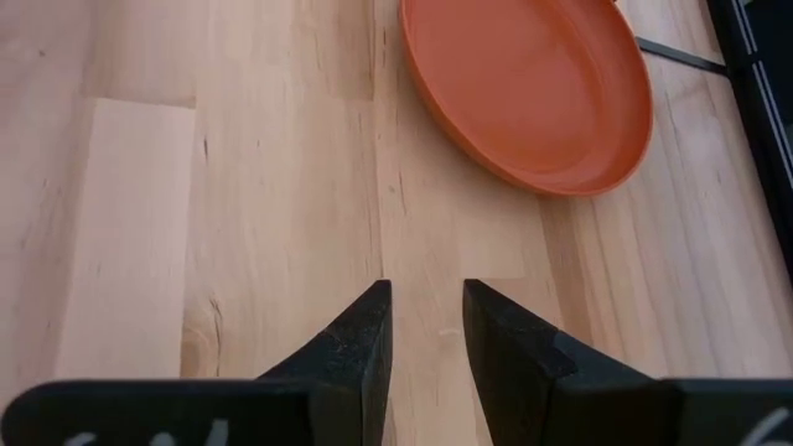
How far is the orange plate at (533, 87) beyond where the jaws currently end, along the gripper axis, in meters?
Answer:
0.198 m
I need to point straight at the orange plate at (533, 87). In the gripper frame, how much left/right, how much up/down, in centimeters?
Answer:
right: 8.5 cm, up: 4.8 cm
